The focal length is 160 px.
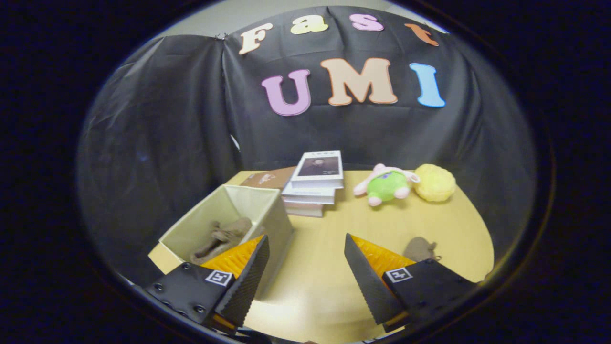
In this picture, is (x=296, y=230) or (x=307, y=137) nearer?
(x=296, y=230)

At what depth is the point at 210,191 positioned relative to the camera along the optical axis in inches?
32.65

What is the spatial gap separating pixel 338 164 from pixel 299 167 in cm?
14.7

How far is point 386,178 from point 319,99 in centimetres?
59.1

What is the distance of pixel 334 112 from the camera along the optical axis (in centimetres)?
75.6

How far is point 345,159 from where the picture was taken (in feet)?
2.889

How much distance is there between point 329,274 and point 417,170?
1.746 ft

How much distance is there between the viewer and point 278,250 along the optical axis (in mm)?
337

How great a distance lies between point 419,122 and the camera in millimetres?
633

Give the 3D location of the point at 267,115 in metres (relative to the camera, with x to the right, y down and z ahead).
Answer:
(-0.260, -0.441, 0.867)

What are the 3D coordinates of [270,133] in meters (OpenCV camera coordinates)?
(-0.241, -0.323, 0.923)

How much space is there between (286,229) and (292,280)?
154 millimetres

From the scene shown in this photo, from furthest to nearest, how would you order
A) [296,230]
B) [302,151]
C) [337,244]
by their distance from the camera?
[302,151] → [296,230] → [337,244]

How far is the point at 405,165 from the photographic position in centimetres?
78.1

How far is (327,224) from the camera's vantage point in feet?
1.481

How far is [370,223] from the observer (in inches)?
16.77

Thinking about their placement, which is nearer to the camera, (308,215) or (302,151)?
(308,215)

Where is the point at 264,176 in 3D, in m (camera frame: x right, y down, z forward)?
(-0.201, -0.008, 0.686)

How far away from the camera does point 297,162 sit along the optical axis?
0.979 meters

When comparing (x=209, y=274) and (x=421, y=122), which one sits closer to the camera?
(x=209, y=274)

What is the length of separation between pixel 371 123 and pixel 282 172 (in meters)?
0.536

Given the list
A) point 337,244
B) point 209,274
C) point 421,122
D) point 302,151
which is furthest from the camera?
point 302,151

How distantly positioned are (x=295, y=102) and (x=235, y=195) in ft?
2.213
